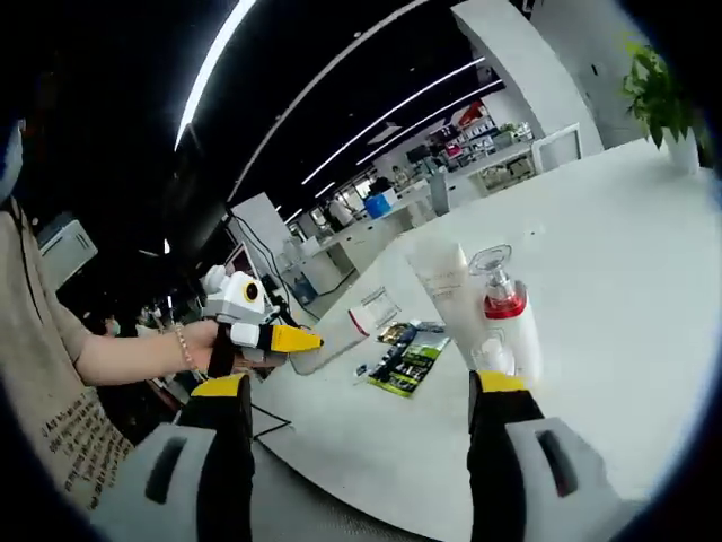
Looking at the tall tube seen at x=440, y=285 and the smaller bottle seen at x=492, y=357, what sits nearer the lens is the smaller bottle.
Looking at the point at x=265, y=233 and the pump bottle seen at x=504, y=307, what sits nearer the lens is the pump bottle seen at x=504, y=307.
Looking at the point at x=318, y=351 and the point at x=334, y=263, what sits nearer the lens is the point at x=318, y=351.
Looking at the point at x=431, y=121 and the point at x=446, y=285, what sits nearer the lens is the point at x=446, y=285.
The depth of the point at x=325, y=437 is 304mm.
The Euclidean distance from the pump bottle seen at x=504, y=307 to the smaller bottle seen at x=492, y=357 measures 43mm.
